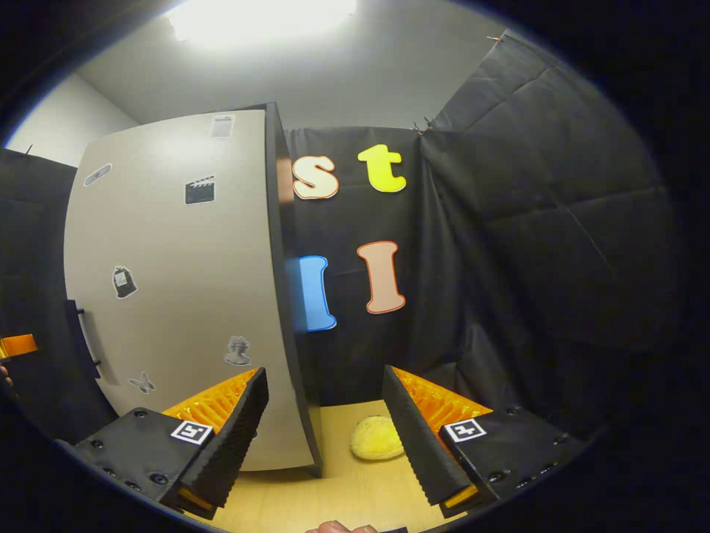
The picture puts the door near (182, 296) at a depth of twenty-five centimetres.
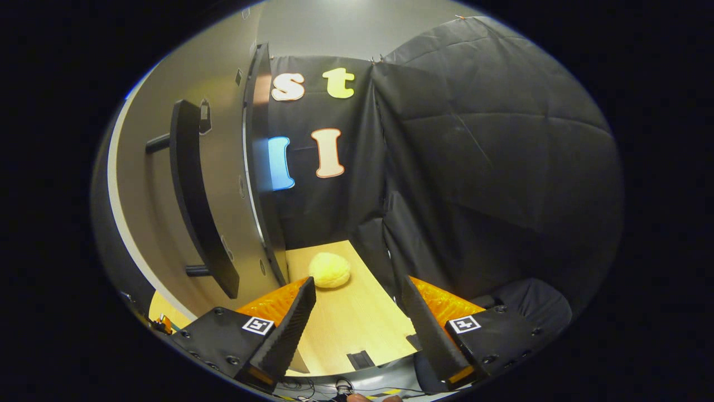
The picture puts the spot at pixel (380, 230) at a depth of one hundred four centimetres.
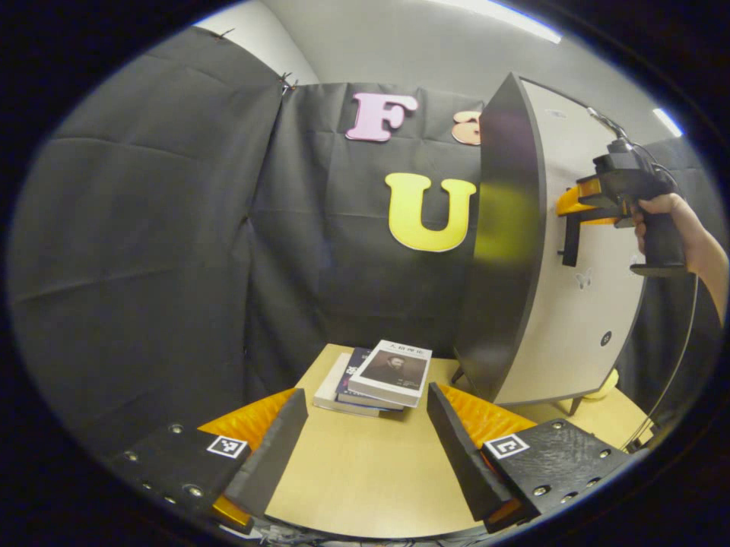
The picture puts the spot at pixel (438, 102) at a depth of twenty-two centimetres.
